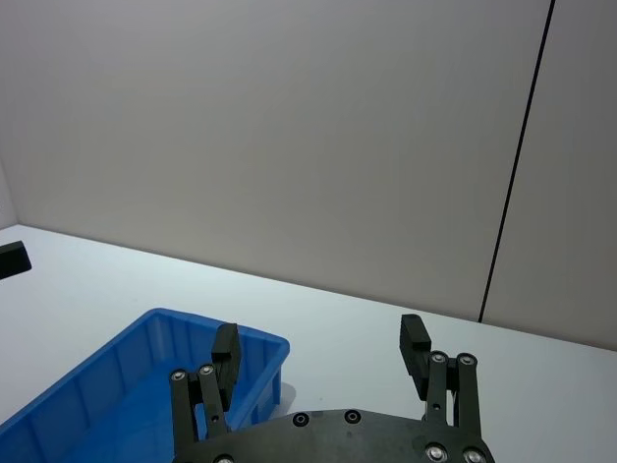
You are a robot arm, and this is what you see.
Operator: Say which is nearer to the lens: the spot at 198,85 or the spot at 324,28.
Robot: the spot at 324,28
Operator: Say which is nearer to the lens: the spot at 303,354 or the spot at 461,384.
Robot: the spot at 461,384
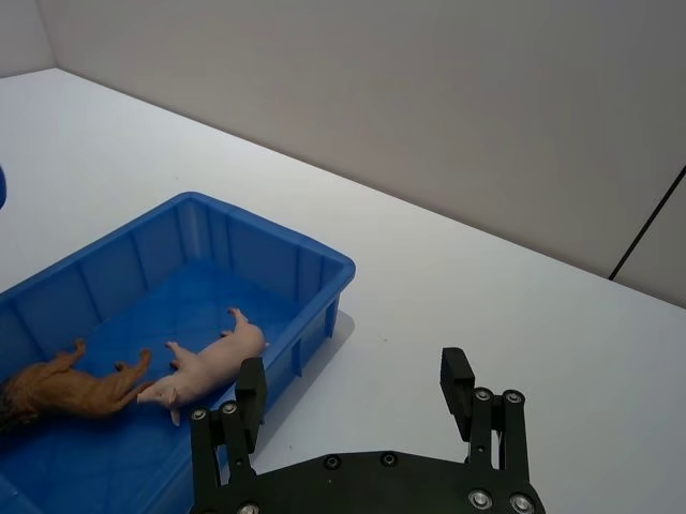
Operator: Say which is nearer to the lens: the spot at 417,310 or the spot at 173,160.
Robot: the spot at 417,310
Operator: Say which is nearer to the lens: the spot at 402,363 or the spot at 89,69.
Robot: the spot at 402,363
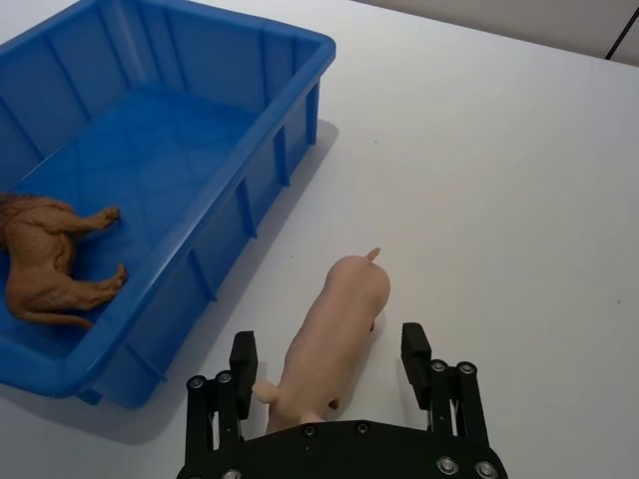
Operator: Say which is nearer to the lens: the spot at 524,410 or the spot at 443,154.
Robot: the spot at 524,410
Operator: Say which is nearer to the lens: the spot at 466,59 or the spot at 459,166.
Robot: the spot at 459,166
